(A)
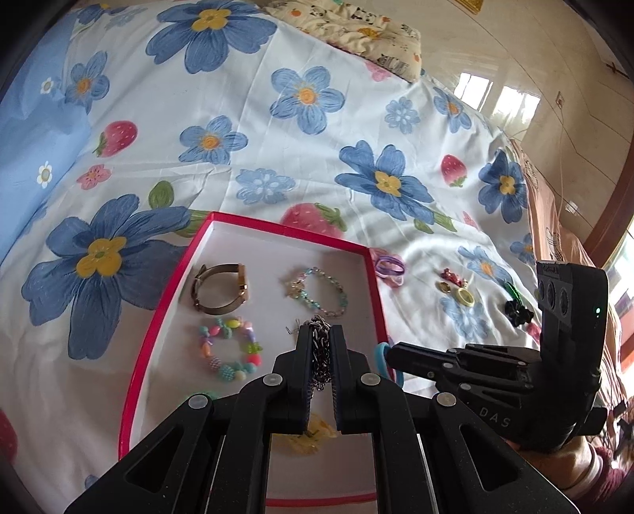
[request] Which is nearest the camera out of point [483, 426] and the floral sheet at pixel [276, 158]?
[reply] It looks like point [483, 426] is nearer.
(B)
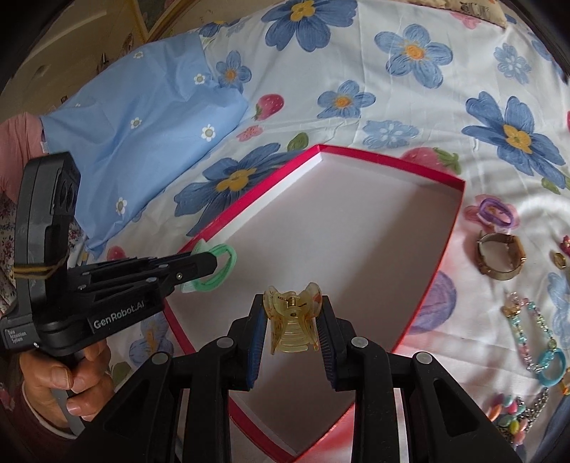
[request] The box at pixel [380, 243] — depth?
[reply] Depth: 188 mm.
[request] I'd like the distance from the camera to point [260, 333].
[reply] Close to 91 mm.
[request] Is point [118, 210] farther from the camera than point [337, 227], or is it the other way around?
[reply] I think point [118, 210].
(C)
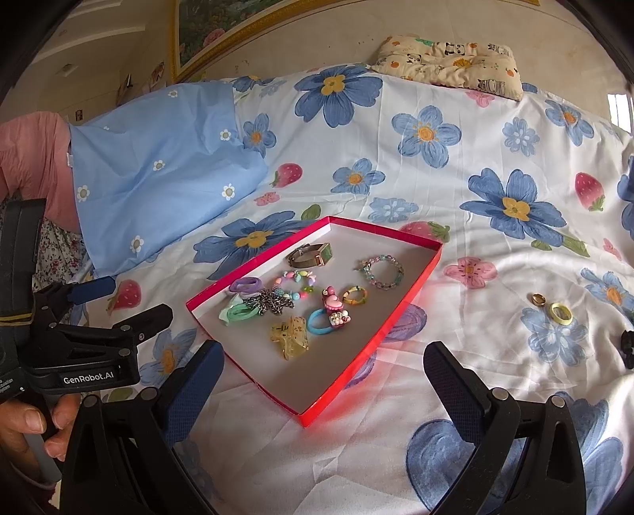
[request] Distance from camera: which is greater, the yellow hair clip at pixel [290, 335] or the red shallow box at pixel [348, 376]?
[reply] The yellow hair clip sits farther back.
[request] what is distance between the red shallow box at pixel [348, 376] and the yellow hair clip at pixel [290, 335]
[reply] The distance is about 67 mm.
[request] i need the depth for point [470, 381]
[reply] Somewhere near 71 mm.
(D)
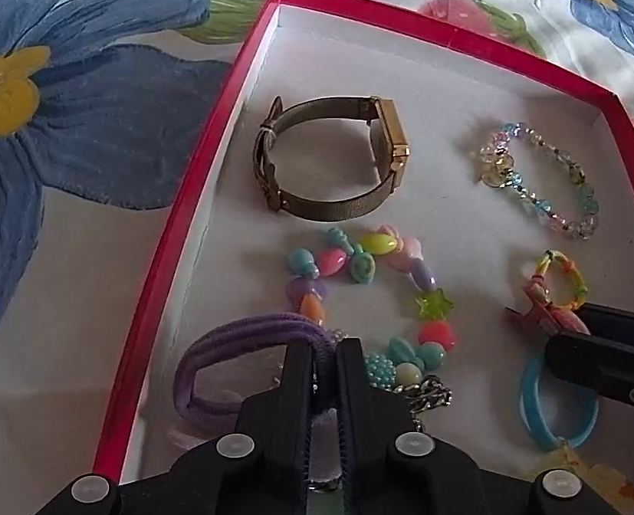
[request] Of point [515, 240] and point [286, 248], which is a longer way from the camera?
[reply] Probably point [515, 240].
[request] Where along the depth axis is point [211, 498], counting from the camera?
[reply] 68 mm from the camera.
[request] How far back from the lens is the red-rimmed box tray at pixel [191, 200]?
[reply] I'd estimate 143 mm.
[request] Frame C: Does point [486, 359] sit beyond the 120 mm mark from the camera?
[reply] Yes.
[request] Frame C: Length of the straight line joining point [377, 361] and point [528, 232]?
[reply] Somewhere around 445 mm.
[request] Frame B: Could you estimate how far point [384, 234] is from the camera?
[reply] Approximately 193 mm.
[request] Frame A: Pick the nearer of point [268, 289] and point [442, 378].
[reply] That's point [442, 378].
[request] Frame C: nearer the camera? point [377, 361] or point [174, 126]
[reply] The closer one is point [377, 361].
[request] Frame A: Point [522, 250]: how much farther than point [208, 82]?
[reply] 284 mm farther.
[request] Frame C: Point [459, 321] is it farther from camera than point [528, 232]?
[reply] No.
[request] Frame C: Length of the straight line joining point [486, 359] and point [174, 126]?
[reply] 1039 mm or so.
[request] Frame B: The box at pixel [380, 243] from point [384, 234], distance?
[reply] Roughly 12 mm in a straight line.
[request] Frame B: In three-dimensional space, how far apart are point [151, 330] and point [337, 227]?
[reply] About 256 mm.
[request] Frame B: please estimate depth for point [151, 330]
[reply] 222 mm, roughly.
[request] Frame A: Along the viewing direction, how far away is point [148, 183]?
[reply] Roughly 339 mm from the viewpoint.
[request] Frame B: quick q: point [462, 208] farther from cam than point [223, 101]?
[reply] No.
